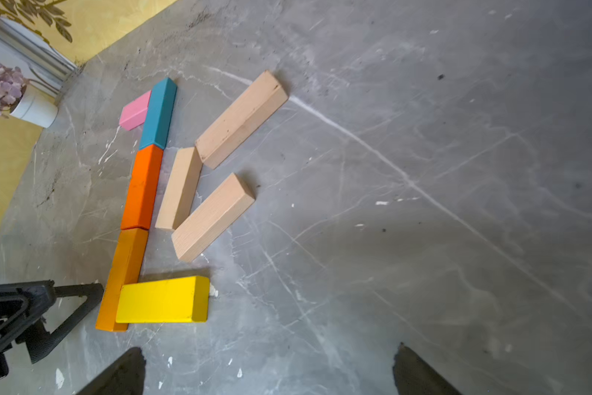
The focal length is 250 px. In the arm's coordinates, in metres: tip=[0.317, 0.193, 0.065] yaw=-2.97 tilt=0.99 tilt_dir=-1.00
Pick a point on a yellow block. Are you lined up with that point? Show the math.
Yellow block: at (175, 299)
Spot straight below the gripper: (317, 354)
Offset right in the image ~ -0.101 m
Offset up in the image ~ 0.032 m
Image right, in the arm's axes = (cos(yaw), sin(yaw)) = (cos(-2.97), sin(-2.97)) = (-0.985, -0.171)
Image up, in the arm's axes = (-sin(yaw), cos(yaw)) = (0.171, -0.985)
Move = offset right * image right + offset up * image up = -0.101 * (-0.985, -0.171) + 0.032 * (0.171, -0.985) = (0.105, -0.014) m
New position = tip + move = (0.317, 0.193) + (0.105, -0.014) = (0.422, 0.179) m
Distance to move = sqrt(0.105**2 + (-0.014)**2) = 0.106 m
Lined up (within 0.02 m)? 0.106 >= 0.02, so no
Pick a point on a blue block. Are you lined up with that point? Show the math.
Blue block: at (158, 118)
Spot straight below the gripper: (317, 354)
Offset right in the image ~ -0.164 m
Offset up in the image ~ 0.222 m
Image right, in the arm's axes = (cos(yaw), sin(yaw)) = (cos(-2.97), sin(-2.97)) = (-0.985, -0.171)
Image up, in the arm's axes = (-sin(yaw), cos(yaw)) = (0.171, -0.985)
Move = offset right * image right + offset up * image up = -0.164 * (-0.985, -0.171) + 0.222 * (0.171, -0.985) = (0.200, -0.191) m
New position = tip + move = (0.317, 0.193) + (0.200, -0.191) = (0.517, 0.002) m
Distance to move = sqrt(0.200**2 + (-0.191)**2) = 0.277 m
Lined up (within 0.02 m)? 0.277 >= 0.02, so no
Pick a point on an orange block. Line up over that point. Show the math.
Orange block: at (128, 254)
Spot straight below the gripper: (317, 354)
Offset right in the image ~ -0.174 m
Offset up in the image ~ 0.074 m
Image right, in the arm's axes = (cos(yaw), sin(yaw)) = (cos(-2.97), sin(-2.97)) = (-0.985, -0.171)
Image up, in the arm's axes = (-sin(yaw), cos(yaw)) = (0.171, -0.985)
Move = offset right * image right + offset up * image up = -0.174 * (-0.985, -0.171) + 0.074 * (0.171, -0.985) = (0.184, -0.043) m
New position = tip + move = (0.317, 0.193) + (0.184, -0.043) = (0.501, 0.150) m
Distance to move = sqrt(0.184**2 + (-0.043)**2) = 0.189 m
Already lined up (within 0.02 m)? 0.189 >= 0.02, so no
